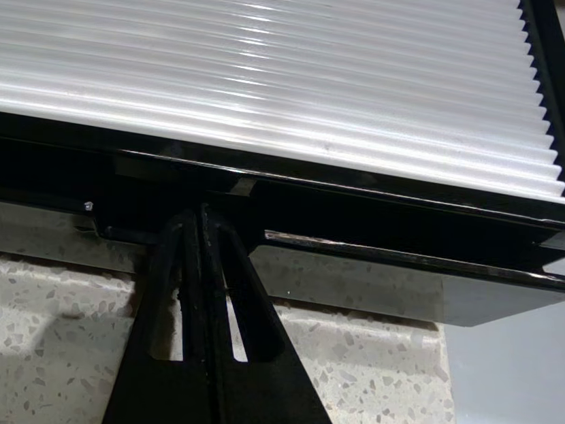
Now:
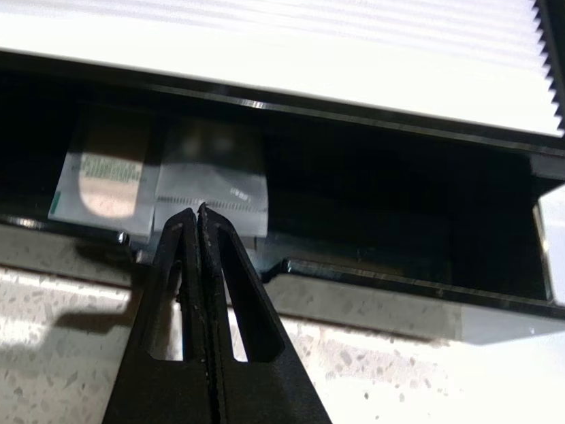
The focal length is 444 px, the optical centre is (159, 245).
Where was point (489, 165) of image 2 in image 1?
[484, 234]
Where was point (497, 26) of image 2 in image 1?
[489, 75]
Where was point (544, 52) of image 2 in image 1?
[540, 104]
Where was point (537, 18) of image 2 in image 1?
[531, 66]
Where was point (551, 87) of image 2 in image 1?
[551, 147]
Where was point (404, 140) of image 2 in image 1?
[386, 208]
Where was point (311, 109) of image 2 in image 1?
[279, 172]
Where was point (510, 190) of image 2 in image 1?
[507, 260]
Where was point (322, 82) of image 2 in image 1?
[292, 140]
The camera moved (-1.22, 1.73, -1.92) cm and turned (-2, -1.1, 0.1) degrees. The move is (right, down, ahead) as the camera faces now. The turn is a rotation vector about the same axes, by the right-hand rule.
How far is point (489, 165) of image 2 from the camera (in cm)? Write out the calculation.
In image 1: (484, 234)
Lens distortion: small
With the camera's turn undone = (484, 234) rotated by (2, 1.1, -0.1) degrees = (498, 218)
Parallax in y = 218 - 165 = 53 px
Pixels from centre = 218 - 245 = -27 px
Depth = (focal length * move down - pixels from centre * move ahead) / parallax = (444 * 1.73 - (-27) * (-1.92)) / 53 = (768.12 - 51.84) / 53 = 716.28 / 53 = 13.5 cm
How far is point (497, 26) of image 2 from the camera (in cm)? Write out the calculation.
In image 1: (489, 75)
Lens distortion: small
With the camera's turn undone = (489, 75) rotated by (2, 1.1, -0.1) degrees = (507, 54)
Parallax in y = 54 - 26 = 28 px
Pixels from centre = 54 - 245 = -191 px
Depth = (focal length * move down - pixels from centre * move ahead) / parallax = (444 * 1.73 - (-191) * (-1.92)) / 28 = (768.12 - 366.72) / 28 = 401.4 / 28 = 14.3 cm
